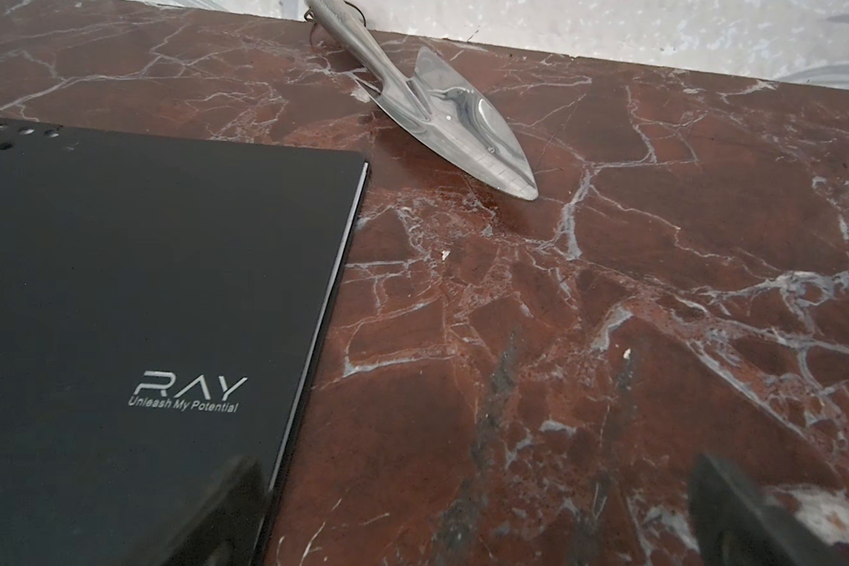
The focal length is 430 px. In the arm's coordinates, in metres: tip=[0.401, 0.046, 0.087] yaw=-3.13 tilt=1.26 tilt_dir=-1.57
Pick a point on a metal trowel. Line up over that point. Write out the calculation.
Metal trowel: pixel (438, 106)
Spot straight below the gripper: (459, 554)
Error right in the picture ~ -0.017 m
Error up in the picture ~ 0.232 m
Picture right, in the arm's axes = (cos(yaw), sin(yaw)) = (cos(-3.13), sin(-3.13)) = (-1.000, -0.012)
Picture up, in the arm's axes = (-sin(yaw), cos(yaw)) = (0.012, -1.000)
Move = error right * picture right + error up * picture up = -0.017 * (-1.000, -0.012) + 0.232 * (0.012, -1.000) = (0.020, -0.232) m
New position = tip + move = (0.401, 0.046) + (0.020, -0.232) = (0.421, -0.186) m
Length of the move = sqrt(0.020**2 + (-0.232)**2) = 0.233 m
Lined up before the move (within 0.02 m)? 0.233 >= 0.02, so no
